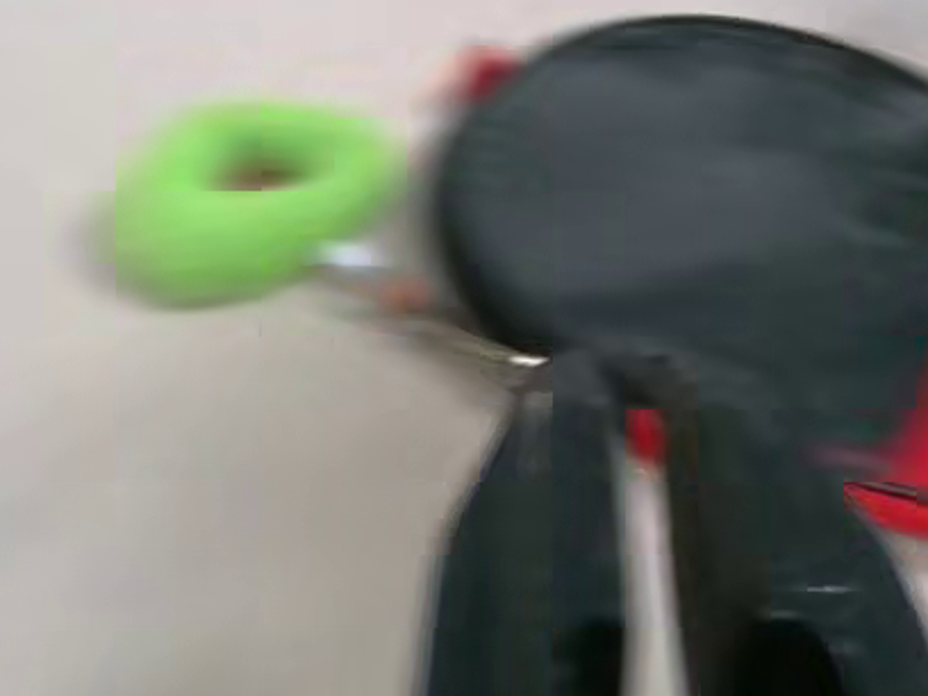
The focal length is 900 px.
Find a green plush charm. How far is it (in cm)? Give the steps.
Position in the image: (226, 208)
Edges: (114, 203), (387, 203)
Size in pixels = 387 - 114 = 273 px
Actual size ≈ 7.2 cm
Depth = focal length × actual size / size in pixels = 900 × 7.2 / 273 = 23.7 cm
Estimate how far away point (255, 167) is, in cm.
25.9
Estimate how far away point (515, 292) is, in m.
0.222
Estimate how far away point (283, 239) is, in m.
0.235
